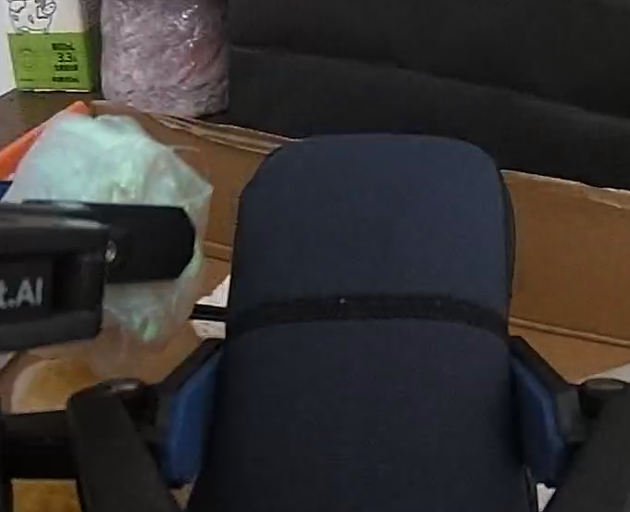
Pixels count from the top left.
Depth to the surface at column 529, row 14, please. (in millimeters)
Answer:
301 mm, roughly.
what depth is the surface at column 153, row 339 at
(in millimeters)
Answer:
It's roughly 166 mm from the lens.
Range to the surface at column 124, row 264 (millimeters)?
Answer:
Approximately 135 mm.
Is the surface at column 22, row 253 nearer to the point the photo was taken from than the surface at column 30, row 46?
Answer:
Yes.
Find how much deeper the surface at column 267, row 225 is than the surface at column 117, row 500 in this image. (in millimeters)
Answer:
My estimate is 77 mm.
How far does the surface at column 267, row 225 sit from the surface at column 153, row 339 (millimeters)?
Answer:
They're about 46 mm apart.
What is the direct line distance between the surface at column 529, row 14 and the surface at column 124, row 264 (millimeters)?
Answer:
I get 247 mm.
